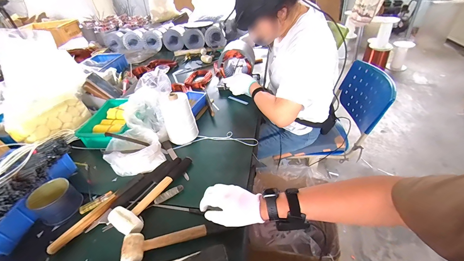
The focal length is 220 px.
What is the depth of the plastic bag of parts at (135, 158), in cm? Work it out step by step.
Edge pixels: (107, 163), (158, 137)
Physical size: about 17.8 cm
Apparent size = sqrt((158 - 107)^2 + (163 - 137)^2) = 57 px
Depth = focal length * physical size / apparent size = 220 * 17.8 / 57 = 68.7 cm
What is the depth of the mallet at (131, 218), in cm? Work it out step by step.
Edge pixels: (108, 221), (191, 162)
Physical size: about 27.8 cm
Apparent size = sqrt((191 - 108)^2 + (221 - 162)^2) = 102 px
Depth = focal length * physical size / apparent size = 220 * 27.8 / 102 = 60.0 cm
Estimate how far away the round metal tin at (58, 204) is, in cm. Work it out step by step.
Edge pixels: (38, 218), (72, 185)
Physical size: about 12.4 cm
Apparent size = sqrt((72 - 38)^2 + (218 - 185)^2) = 47 px
Depth = focal length * physical size / apparent size = 220 * 12.4 / 47 = 58.0 cm
